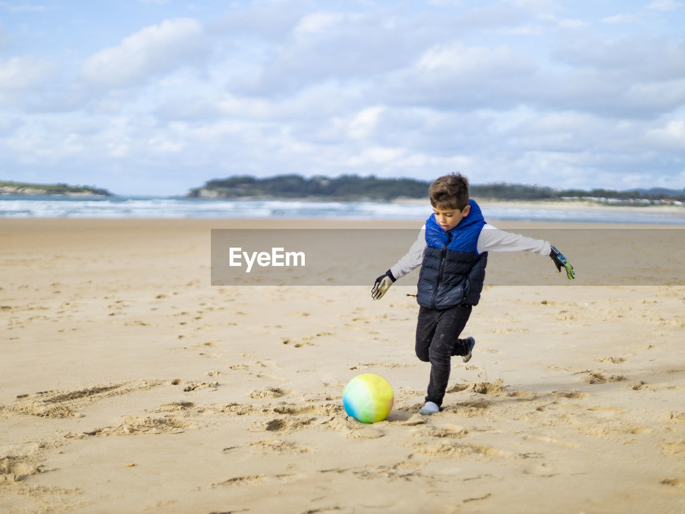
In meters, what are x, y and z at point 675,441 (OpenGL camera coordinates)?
(1.87, -1.04, -3.25)

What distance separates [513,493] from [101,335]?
517 centimetres

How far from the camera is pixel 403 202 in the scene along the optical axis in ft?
222

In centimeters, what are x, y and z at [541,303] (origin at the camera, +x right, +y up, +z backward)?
(296, -69, -853)

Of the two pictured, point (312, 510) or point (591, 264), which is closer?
point (312, 510)

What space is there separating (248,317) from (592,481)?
5.38 metres

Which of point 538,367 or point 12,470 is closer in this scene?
point 12,470

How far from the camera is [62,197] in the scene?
5943 centimetres

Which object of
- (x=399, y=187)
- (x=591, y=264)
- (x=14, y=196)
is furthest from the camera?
(x=399, y=187)

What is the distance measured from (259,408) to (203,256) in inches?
430

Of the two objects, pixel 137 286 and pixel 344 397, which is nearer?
pixel 344 397

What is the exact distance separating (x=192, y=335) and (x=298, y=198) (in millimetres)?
69104

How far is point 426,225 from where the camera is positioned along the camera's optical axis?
4.20m

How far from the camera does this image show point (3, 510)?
2.54m

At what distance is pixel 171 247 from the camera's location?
1627cm

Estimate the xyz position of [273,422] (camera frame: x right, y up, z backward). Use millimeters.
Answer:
(-446, -1075, -3672)

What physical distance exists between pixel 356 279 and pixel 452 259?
7159 millimetres

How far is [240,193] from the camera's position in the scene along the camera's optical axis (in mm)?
78317

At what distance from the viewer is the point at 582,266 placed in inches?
506

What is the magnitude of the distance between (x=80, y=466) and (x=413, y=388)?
2.57 metres

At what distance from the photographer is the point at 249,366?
5290 mm

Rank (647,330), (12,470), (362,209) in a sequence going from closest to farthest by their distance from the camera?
(12,470), (647,330), (362,209)

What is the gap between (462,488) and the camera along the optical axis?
2.70 meters
